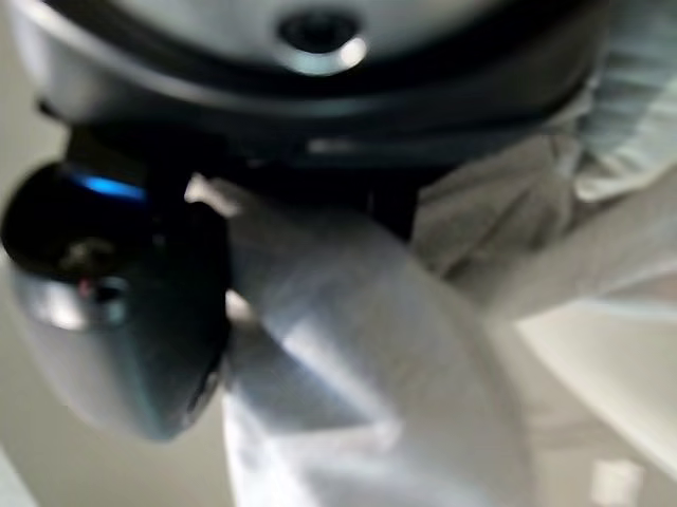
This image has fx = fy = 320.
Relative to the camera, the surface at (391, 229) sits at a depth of 8.4 cm.
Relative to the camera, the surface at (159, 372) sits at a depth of 6.7 cm.
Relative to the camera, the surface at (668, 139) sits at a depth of 7.1 cm.
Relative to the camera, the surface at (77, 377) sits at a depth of 6.2 cm.
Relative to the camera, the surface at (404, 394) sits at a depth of 7.8 cm.
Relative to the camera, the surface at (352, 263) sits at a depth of 7.8 cm.
